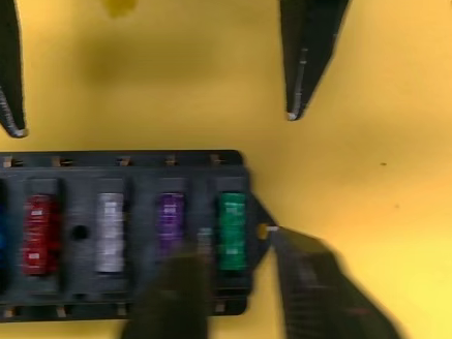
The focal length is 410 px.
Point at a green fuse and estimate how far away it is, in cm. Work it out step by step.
Location: (231, 202)
Opposite edges: (232, 192), (232, 270)
Span in pixels = 270 − 192 = 78 px
Actual span ≈ 2.0 cm
Depth = focal length × actual span / span in pixels = 410 × 2.0 / 78 = 10.5 cm
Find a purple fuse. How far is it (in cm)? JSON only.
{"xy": [171, 203], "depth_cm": 10.3}
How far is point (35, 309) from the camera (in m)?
0.114
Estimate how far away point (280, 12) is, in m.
0.105
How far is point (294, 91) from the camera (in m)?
0.102
